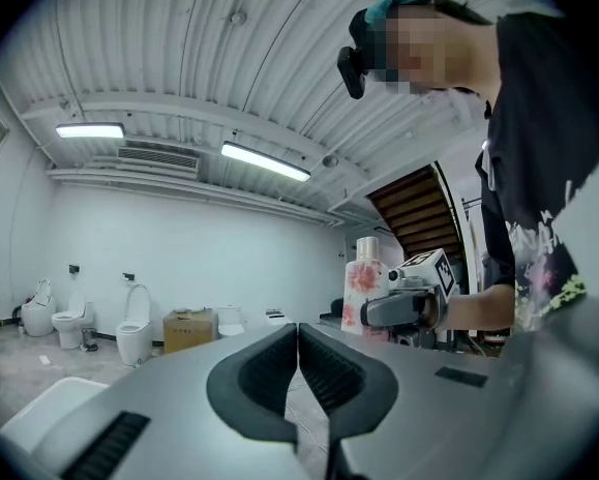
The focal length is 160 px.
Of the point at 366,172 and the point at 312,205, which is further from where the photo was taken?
the point at 312,205

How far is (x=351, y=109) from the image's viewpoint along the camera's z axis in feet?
4.921

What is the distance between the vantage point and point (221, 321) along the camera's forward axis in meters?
2.217

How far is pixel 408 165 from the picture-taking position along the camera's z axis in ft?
6.682

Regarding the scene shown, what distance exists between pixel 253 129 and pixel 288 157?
0.842 metres

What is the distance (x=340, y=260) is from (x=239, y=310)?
3022 mm

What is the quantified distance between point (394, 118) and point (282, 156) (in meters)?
1.710

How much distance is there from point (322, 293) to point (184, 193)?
379.8 centimetres

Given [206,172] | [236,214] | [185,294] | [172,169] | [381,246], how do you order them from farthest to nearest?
1. [381,246]
2. [236,214]
3. [206,172]
4. [185,294]
5. [172,169]

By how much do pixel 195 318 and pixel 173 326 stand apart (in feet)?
1.058

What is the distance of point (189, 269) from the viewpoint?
236.8cm

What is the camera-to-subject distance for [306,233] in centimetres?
391.9

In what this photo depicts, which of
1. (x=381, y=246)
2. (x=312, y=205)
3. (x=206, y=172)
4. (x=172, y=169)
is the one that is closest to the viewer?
(x=172, y=169)

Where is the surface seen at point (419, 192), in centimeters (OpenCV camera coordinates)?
(228.6, -90.2, 250.3)

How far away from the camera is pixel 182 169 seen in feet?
6.553

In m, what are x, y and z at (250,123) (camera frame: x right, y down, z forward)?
(-0.560, -1.385, 1.541)

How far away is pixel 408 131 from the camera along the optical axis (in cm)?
168.9

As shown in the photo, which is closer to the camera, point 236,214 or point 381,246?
point 236,214

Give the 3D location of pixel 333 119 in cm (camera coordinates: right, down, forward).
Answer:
(44.5, -153.0, 167.4)

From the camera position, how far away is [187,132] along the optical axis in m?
1.639

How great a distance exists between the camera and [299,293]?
11.269ft

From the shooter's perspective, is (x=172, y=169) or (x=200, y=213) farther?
(x=200, y=213)

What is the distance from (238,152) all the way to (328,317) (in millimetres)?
3917
